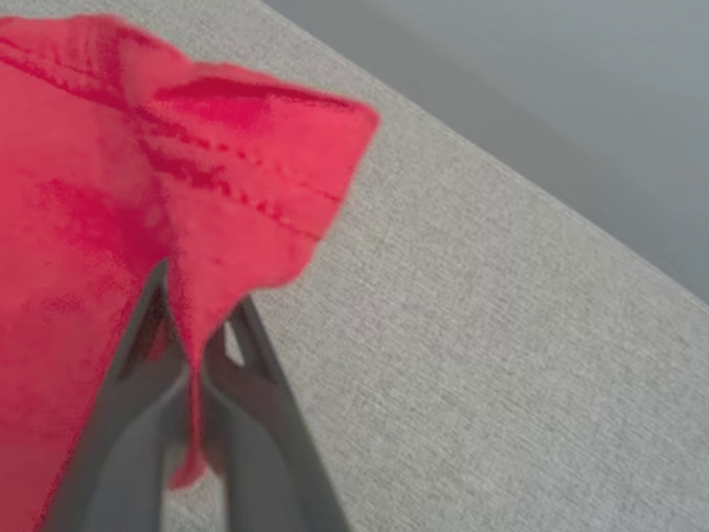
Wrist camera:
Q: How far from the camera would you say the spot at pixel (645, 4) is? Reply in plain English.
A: It's roughly 16.5 inches from the lens.
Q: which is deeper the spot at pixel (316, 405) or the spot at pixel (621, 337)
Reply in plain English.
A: The spot at pixel (621, 337), it's more distant.
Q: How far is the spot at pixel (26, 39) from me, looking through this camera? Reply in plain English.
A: Close to 8.5 inches.
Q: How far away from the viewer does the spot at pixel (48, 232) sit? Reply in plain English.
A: 8.0 inches.
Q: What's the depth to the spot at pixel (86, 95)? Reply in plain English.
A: It's roughly 8.7 inches from the lens.
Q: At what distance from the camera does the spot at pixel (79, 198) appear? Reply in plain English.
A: About 8.3 inches.
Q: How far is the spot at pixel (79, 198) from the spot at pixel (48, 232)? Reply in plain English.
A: Roughly 0.6 inches in a straight line.
